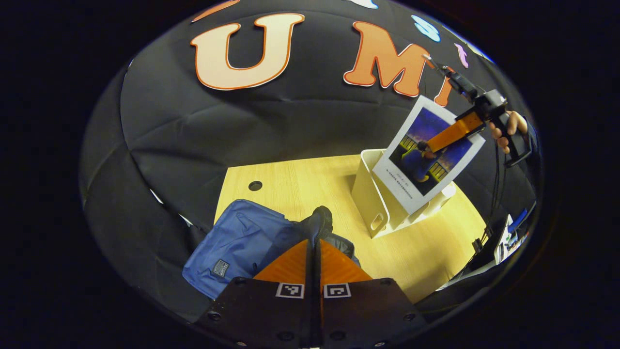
Operator: Tell me the distance between the camera and point (424, 227). Report lengths in centimetres.
Robot: Roughly 43.7 centimetres.
Operator: Compare the depth of point (268, 247) and point (336, 265); which is closer to the camera?
Robot: That would be point (336, 265).
Operator: What's the distance to point (214, 95) from the camera position? Report lengths in centimetres.
Robot: It's 36.1 centimetres away.
Operator: Find the depth of point (277, 154). Report lengths in centimetres.
Robot: 65.7 centimetres from the camera.
Operator: How long would a straight line from point (424, 227) to point (185, 185) be? Report lengths in centimetres.
Robot: Approximately 101.4 centimetres.
Operator: For this image, determine the depth of point (185, 185). Report lengths in centimetres.
Robot: About 54.2 centimetres from the camera.
